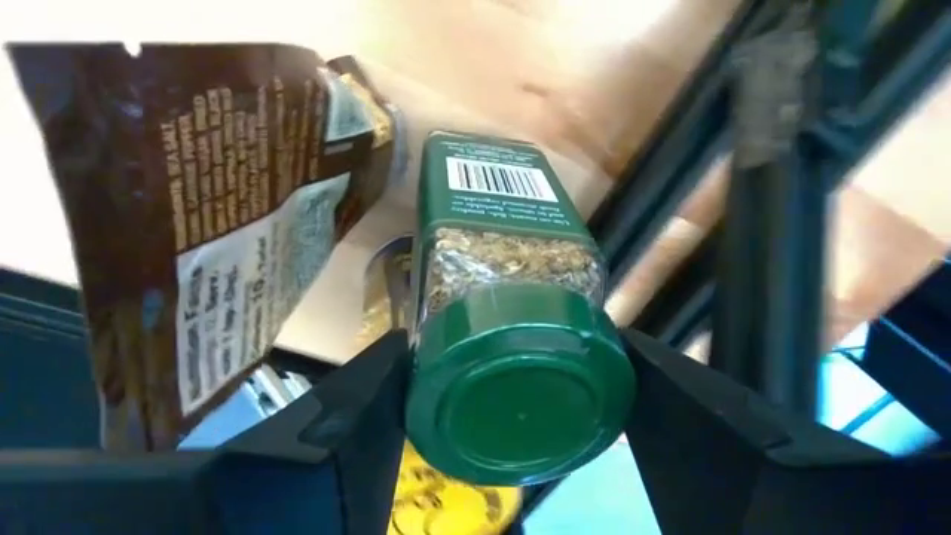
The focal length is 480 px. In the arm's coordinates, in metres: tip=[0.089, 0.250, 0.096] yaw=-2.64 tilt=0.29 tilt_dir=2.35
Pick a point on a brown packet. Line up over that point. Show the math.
Brown packet: pixel (223, 223)
Spot straight below the gripper: (519, 345)
Gap right in the image ≈ -0.057 m
Gap up in the image ≈ 0.033 m
Image right, in the arm's axes = (cos(yaw), sin(yaw)) = (cos(-2.64), sin(-2.64)) = (-0.877, -0.481)
Image up, in the arm's axes = (-sin(yaw), cos(yaw)) = (0.481, -0.877)
Move = gap right × image right + gap up × image up = -0.057 × (-0.877, -0.481) + 0.033 × (0.481, -0.877) = (0.066, -0.002) m
Target = tip + move = (0.089, 0.250) + (0.066, -0.002) = (0.155, 0.248) m
Distance to move = √(0.066² + (-0.002)²) = 0.066 m
Lined up already (within 0.02 m)? 0.066 ≥ 0.02, so no
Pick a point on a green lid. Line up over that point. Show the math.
Green lid: pixel (511, 297)
Spot straight below the gripper: (519, 345)
Gap right in the image ≈ -0.005 m
Gap up in the image ≈ 0.021 m
Image right, in the arm's axes = (cos(yaw), sin(yaw)) = (cos(-2.64), sin(-2.64)) = (-0.877, -0.481)
Image up, in the arm's axes = (-sin(yaw), cos(yaw)) = (0.481, -0.877)
Move = gap right × image right + gap up × image up = -0.005 × (-0.877, -0.481) + 0.021 × (0.481, -0.877) = (0.014, -0.016) m
Target = tip + move = (0.089, 0.250) + (0.014, -0.016) = (0.103, 0.234) m
Distance to move = √(0.014² + (-0.016)²) = 0.021 m
Lined up already (within 0.02 m)? 0.021 ≥ 0.02, so no
